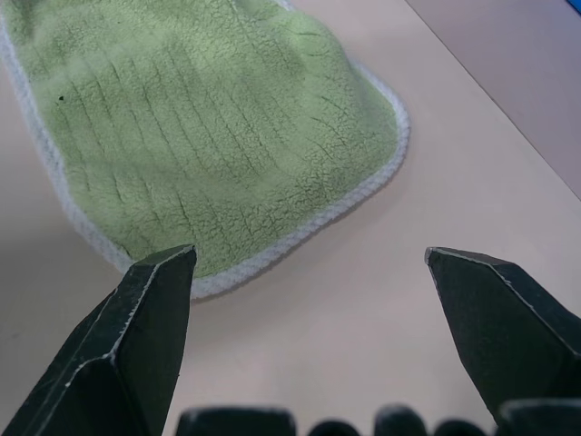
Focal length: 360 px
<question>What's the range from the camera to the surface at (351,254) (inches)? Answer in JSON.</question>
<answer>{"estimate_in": 7.6}</answer>
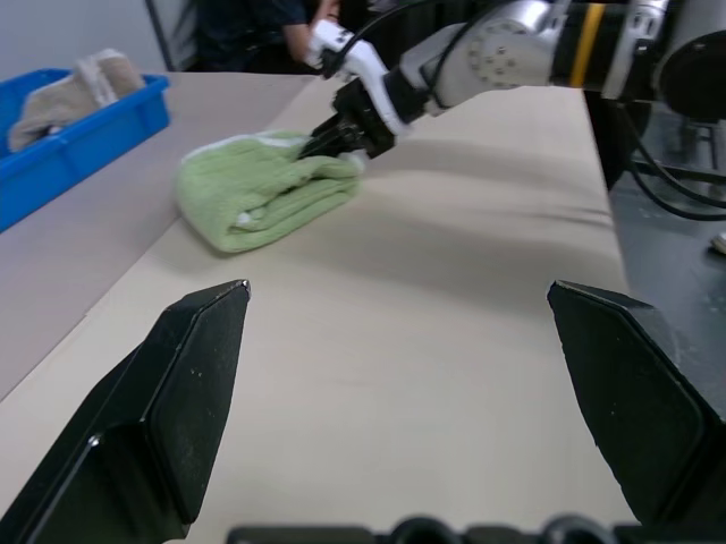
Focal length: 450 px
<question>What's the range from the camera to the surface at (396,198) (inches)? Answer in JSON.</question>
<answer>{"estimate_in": 16.3}</answer>
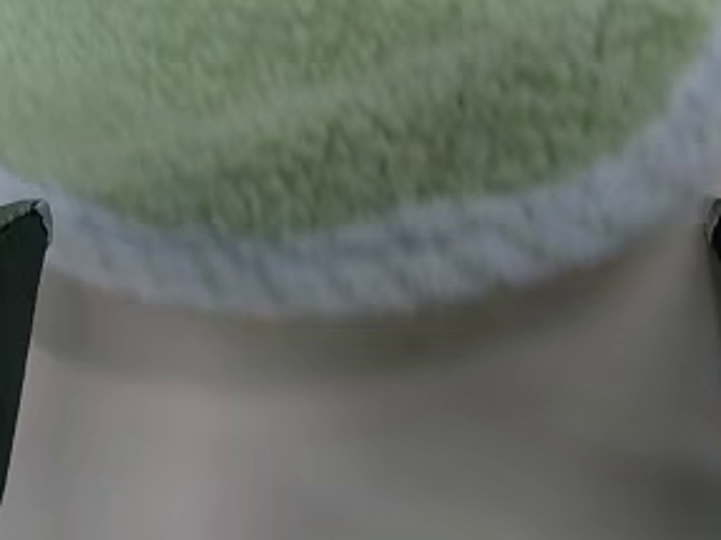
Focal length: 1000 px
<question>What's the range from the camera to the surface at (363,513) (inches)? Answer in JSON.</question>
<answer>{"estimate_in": 4.5}</answer>
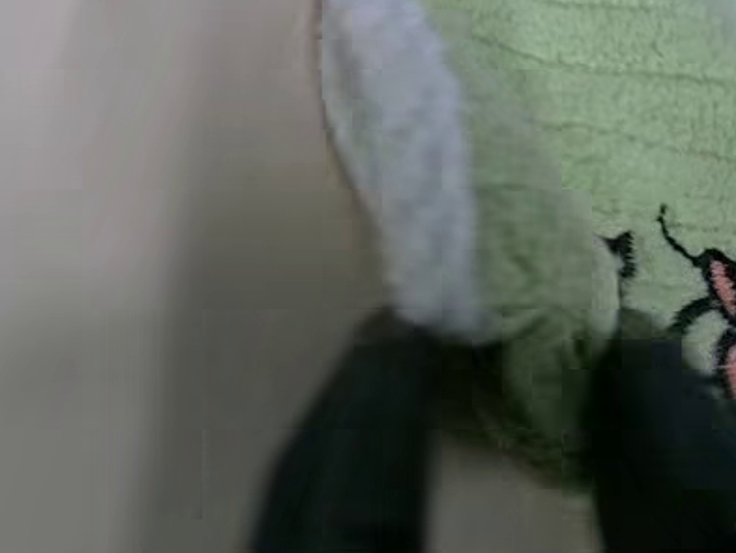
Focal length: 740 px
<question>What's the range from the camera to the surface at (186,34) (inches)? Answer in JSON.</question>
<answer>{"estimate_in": 4.7}</answer>
